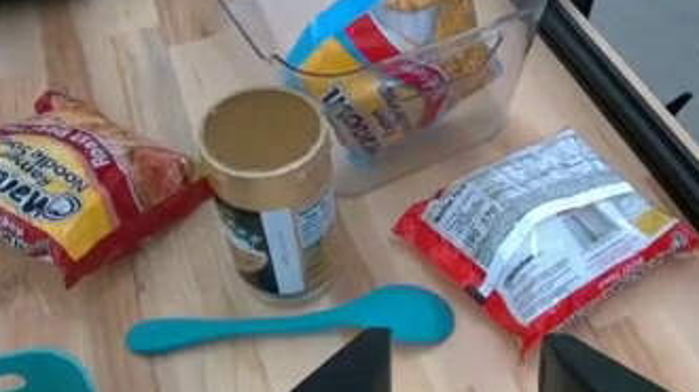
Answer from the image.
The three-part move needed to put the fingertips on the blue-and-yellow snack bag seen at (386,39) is 0.020 m left, 0.028 m up and 0.276 m forward.
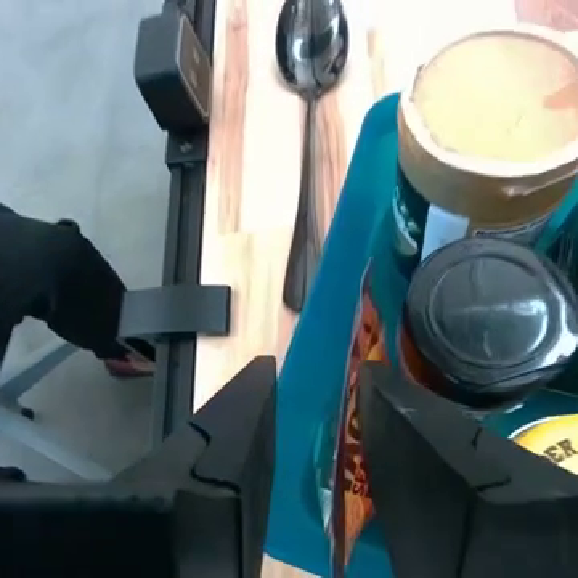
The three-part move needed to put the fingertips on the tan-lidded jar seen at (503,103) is 0.058 m right, 0.054 m up and 0.068 m forward.
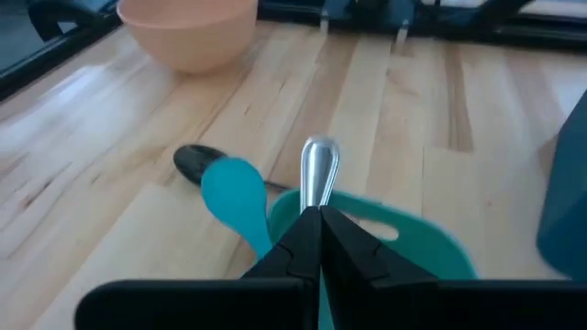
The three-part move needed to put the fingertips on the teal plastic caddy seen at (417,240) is 0.056 m right, 0.036 m down and 0.040 m forward.
